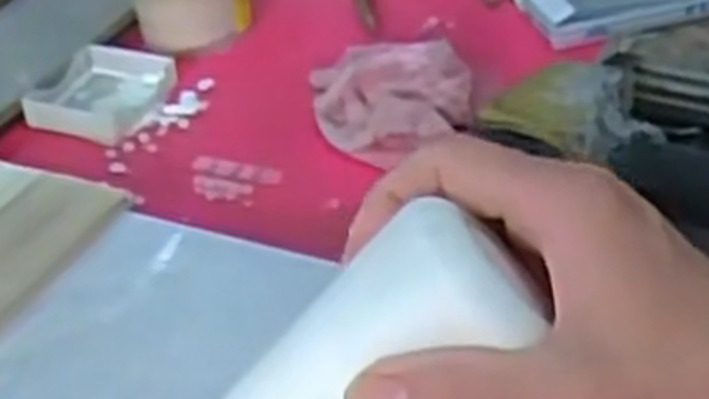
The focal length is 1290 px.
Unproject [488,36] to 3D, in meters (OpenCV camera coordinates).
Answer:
(0.084, -0.103, 0.816)

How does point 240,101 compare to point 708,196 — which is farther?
point 240,101

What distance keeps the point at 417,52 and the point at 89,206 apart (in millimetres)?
206

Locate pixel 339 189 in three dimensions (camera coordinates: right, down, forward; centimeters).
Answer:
(-0.8, -0.6, 68.9)

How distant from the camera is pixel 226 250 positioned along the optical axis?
0.626 meters

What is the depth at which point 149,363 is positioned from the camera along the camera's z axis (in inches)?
22.61

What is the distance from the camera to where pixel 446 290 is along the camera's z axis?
340 millimetres

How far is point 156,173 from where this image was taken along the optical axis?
0.737m

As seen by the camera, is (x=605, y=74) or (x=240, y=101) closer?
(x=605, y=74)

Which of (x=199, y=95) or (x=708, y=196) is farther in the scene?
(x=199, y=95)

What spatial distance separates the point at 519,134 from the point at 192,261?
16.7 centimetres

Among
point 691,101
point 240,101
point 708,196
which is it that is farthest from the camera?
point 240,101

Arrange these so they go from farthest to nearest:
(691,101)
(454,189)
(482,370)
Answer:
(691,101)
(454,189)
(482,370)

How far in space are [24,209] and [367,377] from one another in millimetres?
362

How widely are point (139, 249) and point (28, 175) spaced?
0.316 ft

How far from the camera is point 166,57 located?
0.809m

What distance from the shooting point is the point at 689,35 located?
0.783 meters

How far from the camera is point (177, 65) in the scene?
0.813 meters

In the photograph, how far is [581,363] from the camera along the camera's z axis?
33.3cm

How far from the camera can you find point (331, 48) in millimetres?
831

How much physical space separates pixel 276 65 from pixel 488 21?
0.459 feet

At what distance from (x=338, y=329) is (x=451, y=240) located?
3.9 cm

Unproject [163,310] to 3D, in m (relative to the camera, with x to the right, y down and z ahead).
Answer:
(-0.089, 0.052, 0.598)
